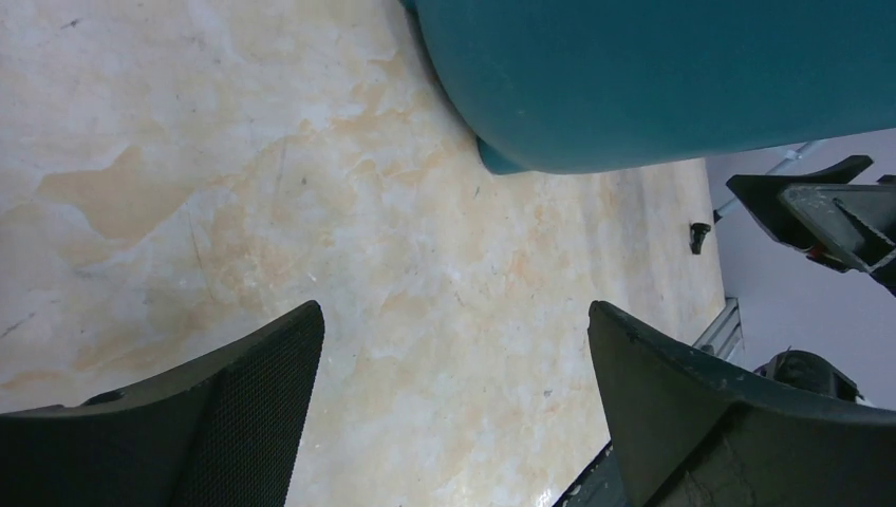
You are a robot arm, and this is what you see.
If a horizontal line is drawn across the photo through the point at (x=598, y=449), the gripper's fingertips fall above it.
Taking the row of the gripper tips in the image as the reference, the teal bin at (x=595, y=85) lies above it.
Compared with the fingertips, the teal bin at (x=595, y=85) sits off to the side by 6.4cm right.
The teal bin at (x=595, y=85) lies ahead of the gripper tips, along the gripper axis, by 11.2cm.
